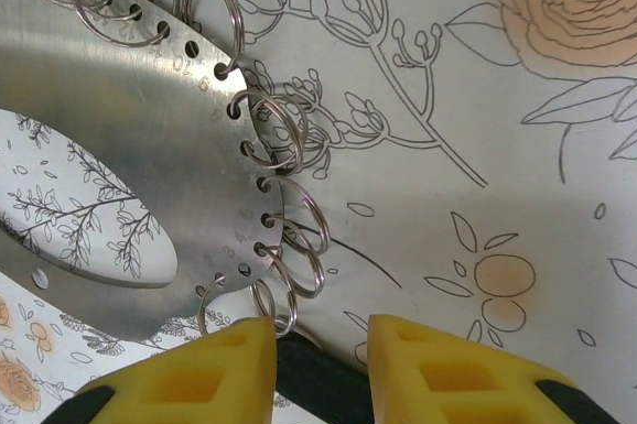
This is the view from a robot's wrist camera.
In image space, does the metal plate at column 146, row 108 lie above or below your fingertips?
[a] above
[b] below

a

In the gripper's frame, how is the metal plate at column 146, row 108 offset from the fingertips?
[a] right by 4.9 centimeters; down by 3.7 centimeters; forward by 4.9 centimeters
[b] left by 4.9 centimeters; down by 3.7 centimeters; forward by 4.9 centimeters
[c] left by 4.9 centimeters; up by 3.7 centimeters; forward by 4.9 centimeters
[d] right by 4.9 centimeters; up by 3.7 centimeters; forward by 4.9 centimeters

c

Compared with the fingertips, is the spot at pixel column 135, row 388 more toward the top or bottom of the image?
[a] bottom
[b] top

a

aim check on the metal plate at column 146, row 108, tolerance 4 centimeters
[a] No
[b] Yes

a

